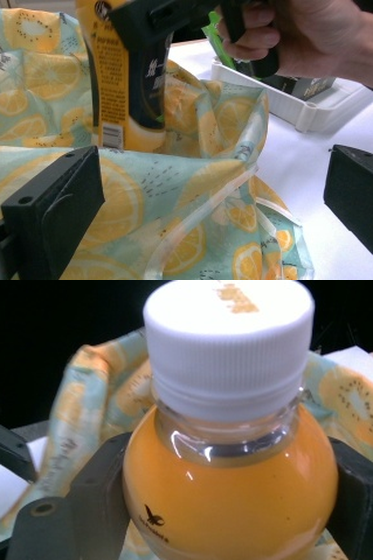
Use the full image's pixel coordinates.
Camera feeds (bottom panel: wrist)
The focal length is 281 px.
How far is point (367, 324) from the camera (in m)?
1.144
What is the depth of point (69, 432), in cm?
16.3
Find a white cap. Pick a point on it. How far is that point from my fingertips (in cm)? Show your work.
Where the fingertips would meet: at (217, 450), depth ≈ 11.2 cm
White cap: at (229, 338), depth ≈ 4.6 cm
Ahead = object depth - fingertip depth = 4.6 - 11.2 = -6.6 cm
Right of the fingertips ≈ -0.3 cm
Down from the fingertips ≈ -2.2 cm
Straight-line distance = sqrt(ahead^2 + right^2 + down^2) = sqrt((-6.6)^2 + (-0.3)^2 + (-2.2)^2) = 7.0 cm
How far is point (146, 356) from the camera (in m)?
0.198
